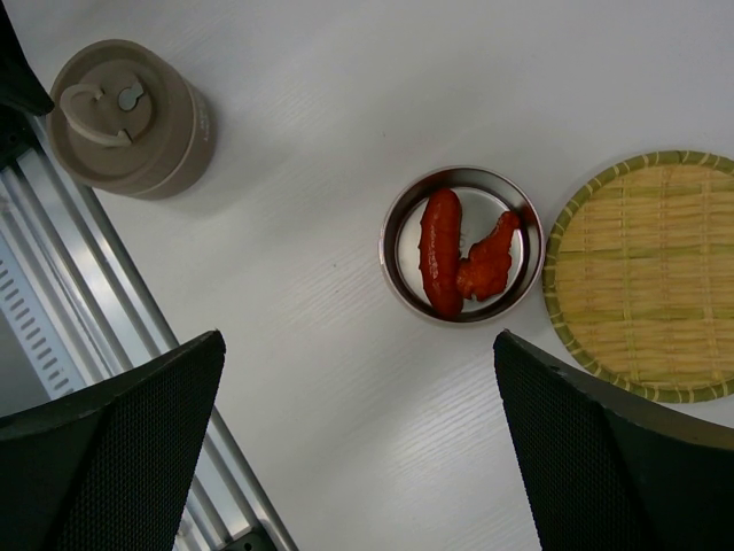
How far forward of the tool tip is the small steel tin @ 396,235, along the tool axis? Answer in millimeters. ~175 mm.
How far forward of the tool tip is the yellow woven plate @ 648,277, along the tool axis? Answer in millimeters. ~132 mm.
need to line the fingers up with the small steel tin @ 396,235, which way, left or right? Right.
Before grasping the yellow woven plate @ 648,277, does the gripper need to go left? No.
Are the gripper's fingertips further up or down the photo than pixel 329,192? Down.
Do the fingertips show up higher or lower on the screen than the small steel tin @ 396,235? Lower.
